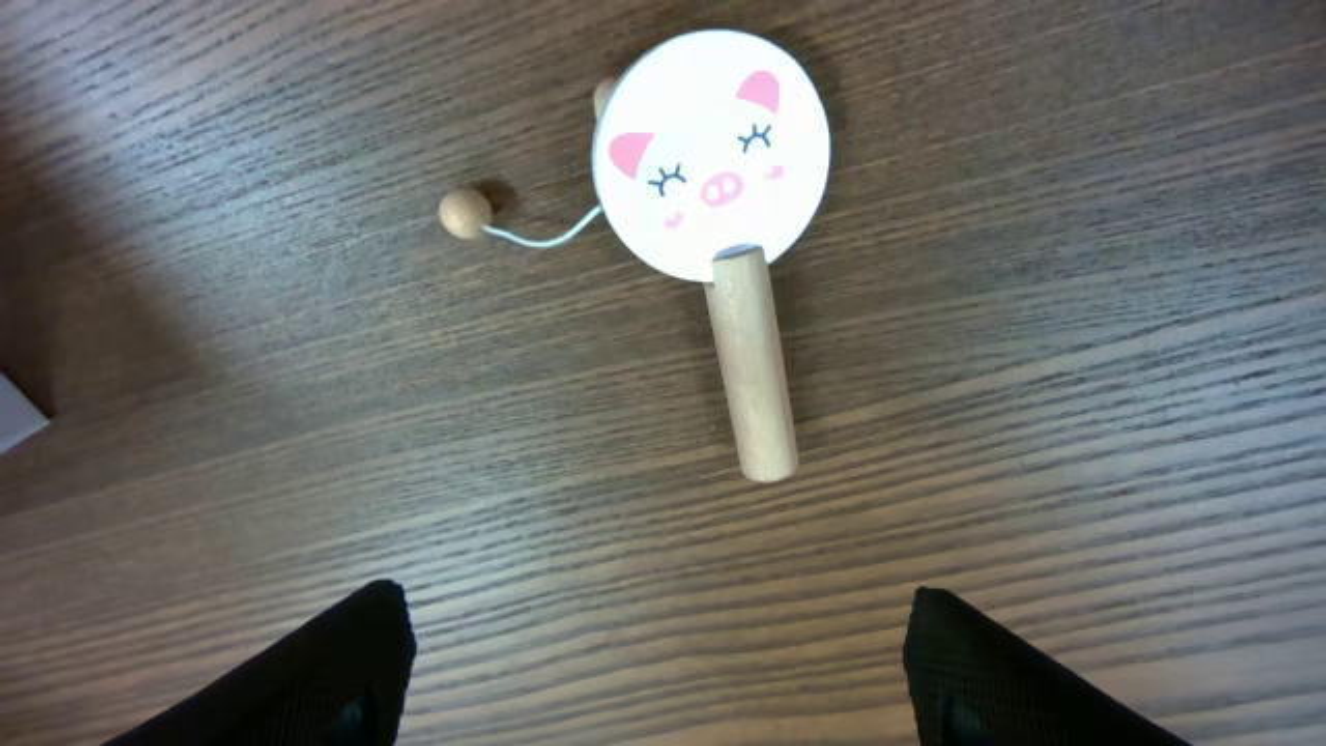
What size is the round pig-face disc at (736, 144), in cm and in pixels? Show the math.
Real size ≈ 4.9 cm
Endpoints: (598, 189), (825, 116)
Size in pixels = sqrt((825 - 598)^2 + (189 - 116)^2) = 238 px
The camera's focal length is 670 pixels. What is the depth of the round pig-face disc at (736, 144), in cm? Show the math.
Distance from the camera = focal length * real size / size in pixels = 670 * 4.9 / 238 = 13.8 cm
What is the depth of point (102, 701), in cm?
24.4
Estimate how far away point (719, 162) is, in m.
0.139
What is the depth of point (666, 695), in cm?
21.8
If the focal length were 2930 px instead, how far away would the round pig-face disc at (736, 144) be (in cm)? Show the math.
Distance from the camera = focal length * real size / size in pixels = 2930 * 4.9 / 238 = 60.3 cm
